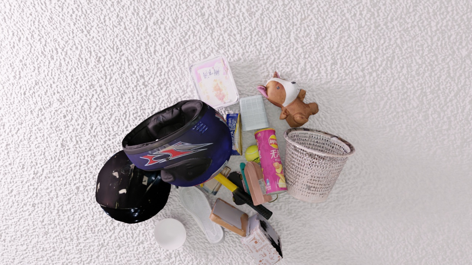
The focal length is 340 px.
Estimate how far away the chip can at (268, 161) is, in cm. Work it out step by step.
Edge pixels: (264, 128), (277, 193)
True size across the view: about 21.6 cm
Apparent size = sqrt((277 - 264)^2 + (193 - 128)^2) = 66 px
Distance = focal length * true size / apparent size = 340 * 21.6 / 66 = 111.3 cm
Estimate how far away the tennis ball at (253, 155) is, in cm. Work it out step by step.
Edge pixels: (256, 145), (256, 163)
True size across the view: about 6.2 cm
Apparent size = 163 - 145 = 18 px
Distance = focal length * true size / apparent size = 340 * 6.2 / 18 = 117.1 cm
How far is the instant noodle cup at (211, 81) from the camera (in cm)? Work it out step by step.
Edge pixels: (206, 59), (222, 107)
True size across the view: about 17.5 cm
Apparent size = sqrt((222 - 206)^2 + (107 - 59)^2) = 51 px
Distance = focal length * true size / apparent size = 340 * 17.5 / 51 = 116.7 cm
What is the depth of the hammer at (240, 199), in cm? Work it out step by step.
Edge pixels: (215, 177), (268, 219)
True size across the view: about 23.6 cm
Apparent size = sqrt((268 - 215)^2 + (219 - 177)^2) = 68 px
Distance = focal length * true size / apparent size = 340 * 23.6 / 68 = 118.0 cm
